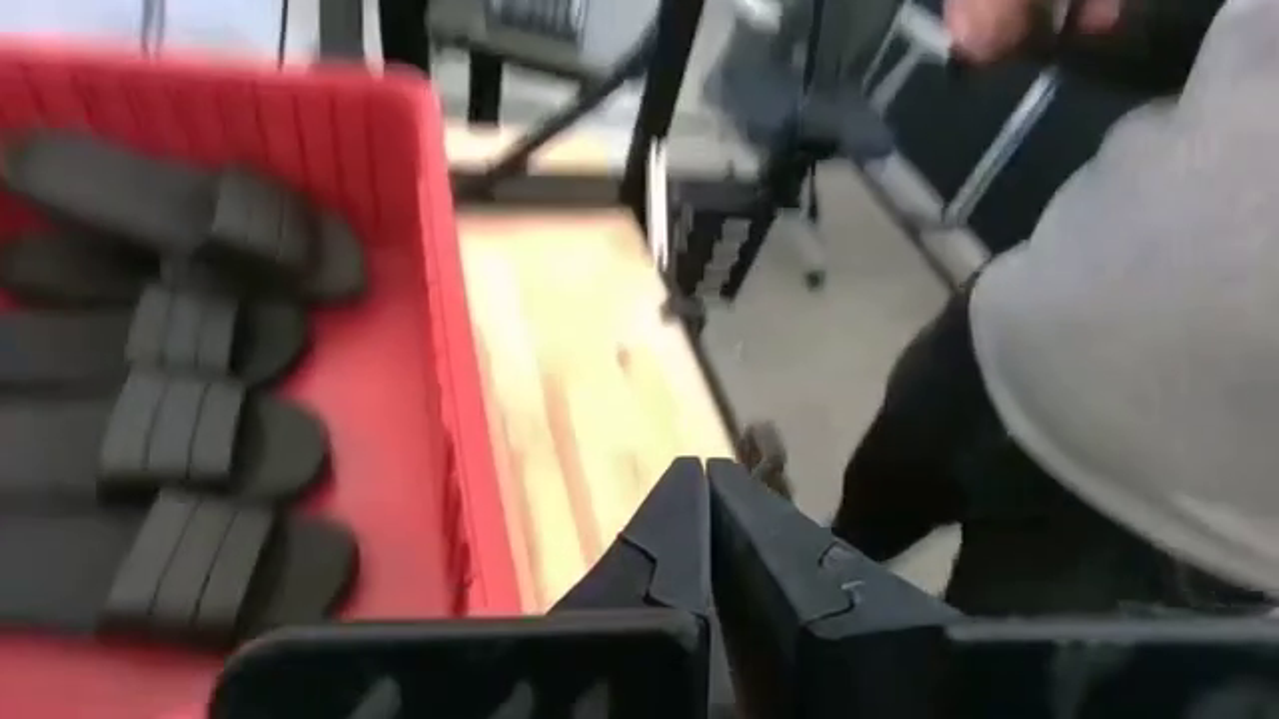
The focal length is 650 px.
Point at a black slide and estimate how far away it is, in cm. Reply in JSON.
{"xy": [192, 570], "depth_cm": 42.3}
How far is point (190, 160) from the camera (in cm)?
59.1
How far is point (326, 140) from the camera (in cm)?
61.6
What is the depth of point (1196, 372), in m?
0.532
